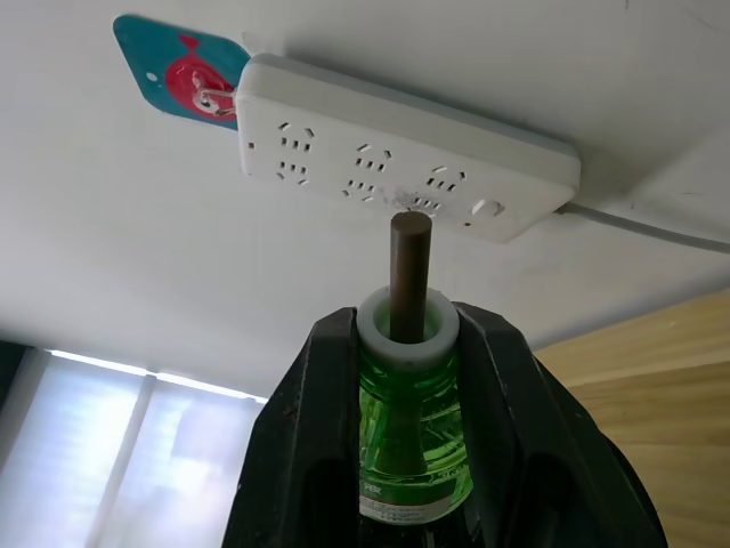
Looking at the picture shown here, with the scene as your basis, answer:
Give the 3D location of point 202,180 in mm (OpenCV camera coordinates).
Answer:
(-131, -74, 357)

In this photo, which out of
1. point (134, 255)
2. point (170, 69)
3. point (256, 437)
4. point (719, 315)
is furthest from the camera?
point (134, 255)

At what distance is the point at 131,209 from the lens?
44.3 centimetres

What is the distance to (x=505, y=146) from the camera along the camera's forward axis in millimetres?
218

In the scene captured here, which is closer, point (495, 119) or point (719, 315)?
point (495, 119)

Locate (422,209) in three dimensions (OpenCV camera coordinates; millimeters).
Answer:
(35, -39, 274)

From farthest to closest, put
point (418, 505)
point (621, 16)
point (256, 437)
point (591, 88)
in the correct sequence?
point (591, 88) → point (621, 16) → point (418, 505) → point (256, 437)

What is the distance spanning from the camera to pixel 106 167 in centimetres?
37.1

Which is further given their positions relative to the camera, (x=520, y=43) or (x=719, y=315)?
(x=719, y=315)

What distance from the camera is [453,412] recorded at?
0.300ft

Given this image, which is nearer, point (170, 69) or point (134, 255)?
point (170, 69)

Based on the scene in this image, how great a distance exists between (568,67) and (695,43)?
0.150 ft

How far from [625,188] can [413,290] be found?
9.15 inches

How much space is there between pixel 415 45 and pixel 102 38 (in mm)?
168

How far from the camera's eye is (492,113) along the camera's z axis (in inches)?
9.02

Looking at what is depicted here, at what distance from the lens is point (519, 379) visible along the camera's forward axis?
0.067 metres

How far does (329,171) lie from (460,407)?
189mm

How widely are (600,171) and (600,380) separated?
260 mm

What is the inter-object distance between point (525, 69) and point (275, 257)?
342 millimetres

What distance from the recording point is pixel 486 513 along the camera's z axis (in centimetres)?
7.0

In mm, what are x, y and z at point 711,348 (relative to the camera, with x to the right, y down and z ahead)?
(251, 55, 320)

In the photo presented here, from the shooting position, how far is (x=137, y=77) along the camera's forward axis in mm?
257

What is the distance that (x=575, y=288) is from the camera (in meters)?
0.401
